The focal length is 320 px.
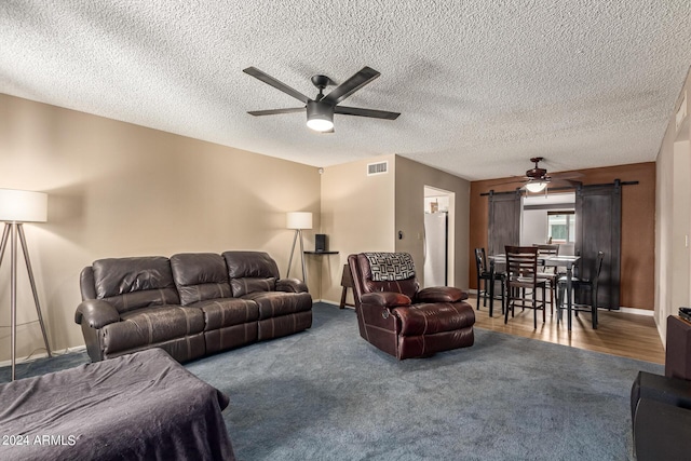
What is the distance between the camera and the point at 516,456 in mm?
1721

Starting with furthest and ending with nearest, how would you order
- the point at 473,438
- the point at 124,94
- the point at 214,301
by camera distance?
the point at 214,301, the point at 124,94, the point at 473,438

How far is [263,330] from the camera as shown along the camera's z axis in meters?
3.53

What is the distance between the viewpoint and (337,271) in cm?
562

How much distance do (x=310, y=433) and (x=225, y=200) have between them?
11.2 ft

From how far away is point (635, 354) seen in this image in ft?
10.6

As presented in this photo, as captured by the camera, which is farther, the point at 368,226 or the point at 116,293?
the point at 368,226

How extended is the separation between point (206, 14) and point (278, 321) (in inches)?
113

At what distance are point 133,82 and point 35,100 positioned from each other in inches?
50.1

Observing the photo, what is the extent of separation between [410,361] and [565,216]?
9084mm

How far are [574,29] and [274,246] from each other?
4.32m

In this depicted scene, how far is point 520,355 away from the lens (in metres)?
3.15

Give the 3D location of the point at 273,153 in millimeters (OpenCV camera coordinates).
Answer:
(-1089, -1163, 4918)

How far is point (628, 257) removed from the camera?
5.23 meters

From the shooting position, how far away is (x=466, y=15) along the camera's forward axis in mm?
1800

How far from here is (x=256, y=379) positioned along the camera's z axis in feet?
8.68

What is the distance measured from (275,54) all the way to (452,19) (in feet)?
3.80

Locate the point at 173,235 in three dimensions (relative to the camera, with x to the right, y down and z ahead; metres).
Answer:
(-2.13, 0.07, 4.02)

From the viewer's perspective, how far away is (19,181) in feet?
9.89

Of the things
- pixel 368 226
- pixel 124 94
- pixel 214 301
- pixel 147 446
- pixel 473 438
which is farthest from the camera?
pixel 368 226

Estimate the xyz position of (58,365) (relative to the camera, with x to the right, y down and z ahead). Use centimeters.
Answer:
(-257, 121, 291)

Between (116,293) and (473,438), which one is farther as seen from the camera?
(116,293)

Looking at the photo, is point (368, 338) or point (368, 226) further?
point (368, 226)
